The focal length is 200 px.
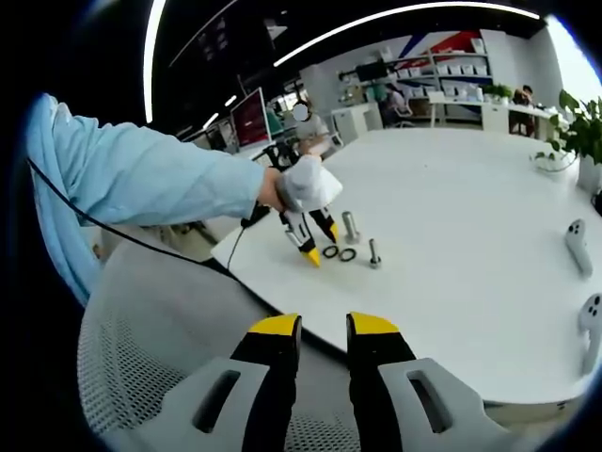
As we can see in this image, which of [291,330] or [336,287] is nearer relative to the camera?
[291,330]

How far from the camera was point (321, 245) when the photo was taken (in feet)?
1.409

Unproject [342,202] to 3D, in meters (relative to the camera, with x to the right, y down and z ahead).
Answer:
(0.075, -0.065, 0.545)

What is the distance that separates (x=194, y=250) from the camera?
2.427 meters

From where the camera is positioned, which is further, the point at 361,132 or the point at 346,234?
the point at 361,132

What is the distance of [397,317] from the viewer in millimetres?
243

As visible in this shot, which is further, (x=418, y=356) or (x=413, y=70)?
(x=413, y=70)

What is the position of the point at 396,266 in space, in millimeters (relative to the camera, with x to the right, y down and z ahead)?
(138, 67, 317)

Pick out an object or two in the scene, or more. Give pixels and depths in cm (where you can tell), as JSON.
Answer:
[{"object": "worktop", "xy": [451, 207], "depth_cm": 37.3}, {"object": "large stud", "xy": [351, 226], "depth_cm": 38.2}, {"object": "slim bolt", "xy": [374, 252], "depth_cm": 31.2}, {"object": "mesh chair", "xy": [150, 367]}]

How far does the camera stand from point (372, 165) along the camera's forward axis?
69.5 centimetres

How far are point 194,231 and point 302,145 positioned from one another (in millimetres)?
2340

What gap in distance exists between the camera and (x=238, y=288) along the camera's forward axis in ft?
1.233

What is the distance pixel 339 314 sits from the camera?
28.1cm

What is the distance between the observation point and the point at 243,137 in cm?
88.9

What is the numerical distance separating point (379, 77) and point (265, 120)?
3.715 metres

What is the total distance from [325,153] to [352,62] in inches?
151.50

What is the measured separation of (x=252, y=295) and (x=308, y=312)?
14.6 centimetres

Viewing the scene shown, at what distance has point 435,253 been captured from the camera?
0.303m
